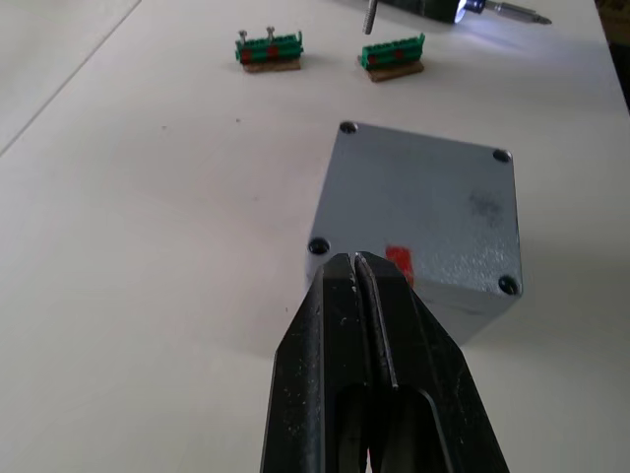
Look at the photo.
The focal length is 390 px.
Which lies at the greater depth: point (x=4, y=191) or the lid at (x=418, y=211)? point (x=4, y=191)
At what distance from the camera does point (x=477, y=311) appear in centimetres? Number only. 13.5
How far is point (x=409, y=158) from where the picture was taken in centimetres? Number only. 15.0
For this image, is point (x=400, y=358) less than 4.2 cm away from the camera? No.
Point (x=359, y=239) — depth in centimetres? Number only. 13.1
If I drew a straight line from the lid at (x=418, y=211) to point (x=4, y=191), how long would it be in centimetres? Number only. 22.9
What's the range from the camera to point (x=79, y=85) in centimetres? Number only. 26.8
